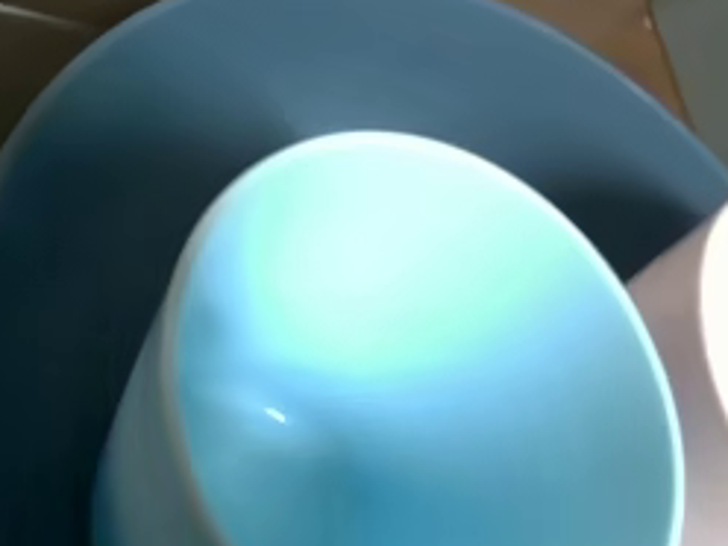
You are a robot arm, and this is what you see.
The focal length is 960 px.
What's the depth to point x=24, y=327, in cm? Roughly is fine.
16 cm
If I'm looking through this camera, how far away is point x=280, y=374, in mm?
190 mm
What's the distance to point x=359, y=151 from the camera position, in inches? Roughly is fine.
5 in
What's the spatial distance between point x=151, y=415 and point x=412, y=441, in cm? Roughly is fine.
8 cm
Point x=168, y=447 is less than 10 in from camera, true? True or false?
true
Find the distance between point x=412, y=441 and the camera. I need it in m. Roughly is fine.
0.18 m
